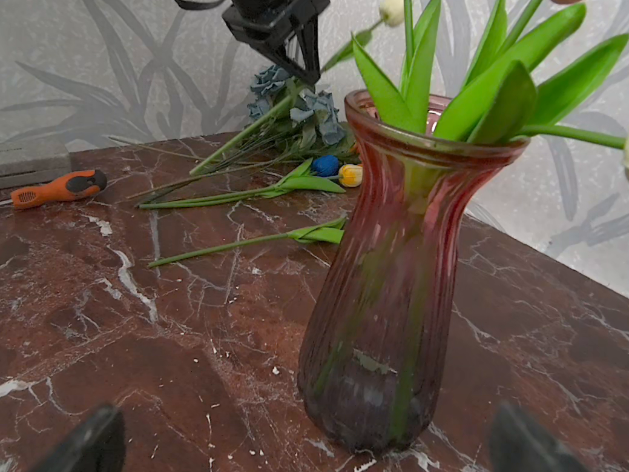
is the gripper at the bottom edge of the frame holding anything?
No, there's nothing between its blurry dark fingertips except the tabletop and part of the vase further back, and it doesn't appear to be gripping anything.
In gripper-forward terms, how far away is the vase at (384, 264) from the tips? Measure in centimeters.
approximately 12.8 cm
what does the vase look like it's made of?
Tinted, see-through glass
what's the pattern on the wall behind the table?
The wall has a pale background with large grey leaf shapes on it.
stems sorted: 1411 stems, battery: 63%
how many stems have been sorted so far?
1411 stems
